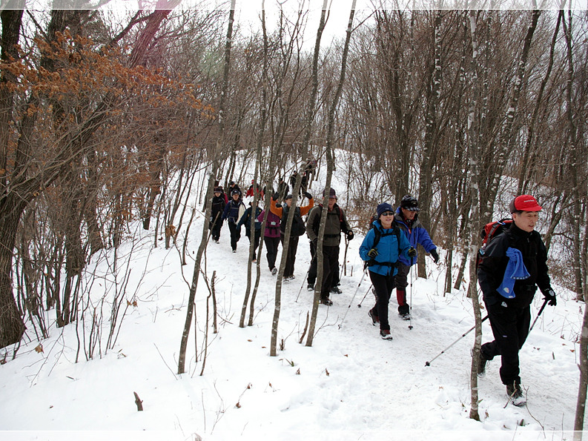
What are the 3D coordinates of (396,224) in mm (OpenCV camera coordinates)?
(1479, 66, 4984)

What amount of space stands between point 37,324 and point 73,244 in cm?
195

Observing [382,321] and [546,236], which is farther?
[546,236]

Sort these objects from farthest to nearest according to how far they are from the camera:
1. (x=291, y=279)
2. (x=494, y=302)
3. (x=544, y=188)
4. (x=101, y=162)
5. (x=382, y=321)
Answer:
1. (x=544, y=188)
2. (x=291, y=279)
3. (x=101, y=162)
4. (x=382, y=321)
5. (x=494, y=302)

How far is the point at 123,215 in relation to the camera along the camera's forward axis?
255 inches

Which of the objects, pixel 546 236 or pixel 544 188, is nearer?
pixel 546 236

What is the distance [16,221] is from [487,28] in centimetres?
867

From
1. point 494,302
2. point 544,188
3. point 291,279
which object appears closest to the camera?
point 494,302

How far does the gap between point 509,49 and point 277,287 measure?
7.65 meters

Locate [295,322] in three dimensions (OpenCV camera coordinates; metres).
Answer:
(0.02, 1.53, 5.10)

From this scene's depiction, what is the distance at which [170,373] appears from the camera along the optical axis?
3.61 m

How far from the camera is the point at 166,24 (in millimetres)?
7969

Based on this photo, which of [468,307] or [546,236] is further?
[546,236]

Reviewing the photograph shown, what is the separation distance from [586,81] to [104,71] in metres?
8.94

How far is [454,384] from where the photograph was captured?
3.60 metres

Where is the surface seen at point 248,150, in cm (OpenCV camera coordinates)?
(-238, -364, 1764)

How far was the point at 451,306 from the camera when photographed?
5959 millimetres

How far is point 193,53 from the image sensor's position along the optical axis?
35.1 feet

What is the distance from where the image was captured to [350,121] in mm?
17968

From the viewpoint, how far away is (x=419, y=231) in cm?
541

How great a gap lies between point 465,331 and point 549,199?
25.0 feet

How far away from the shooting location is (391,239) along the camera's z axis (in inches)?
187

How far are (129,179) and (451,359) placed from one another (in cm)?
632
